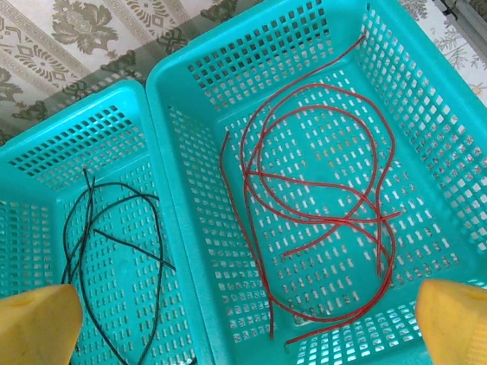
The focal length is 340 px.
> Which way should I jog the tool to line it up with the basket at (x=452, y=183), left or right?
Right
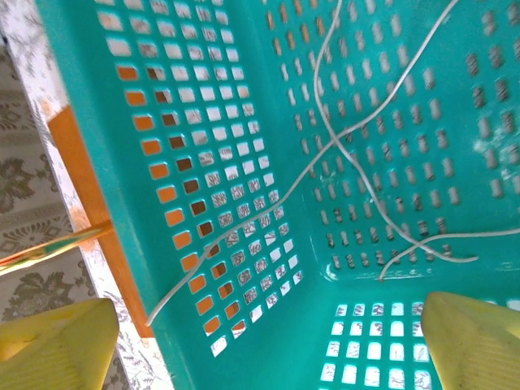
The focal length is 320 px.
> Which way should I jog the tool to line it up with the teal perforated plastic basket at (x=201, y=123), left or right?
Left
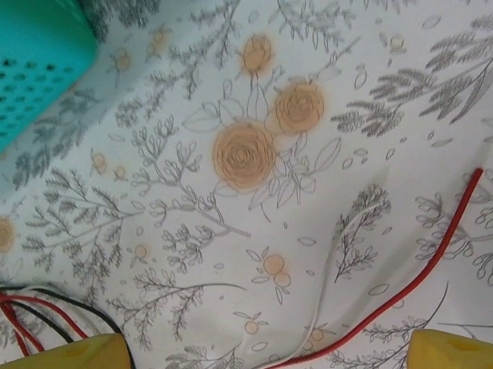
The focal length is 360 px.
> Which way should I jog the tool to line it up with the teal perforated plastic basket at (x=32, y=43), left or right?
Left
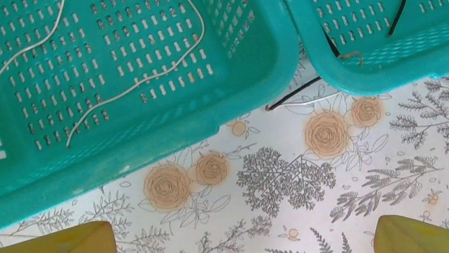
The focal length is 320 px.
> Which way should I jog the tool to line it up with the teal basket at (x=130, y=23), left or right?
Left
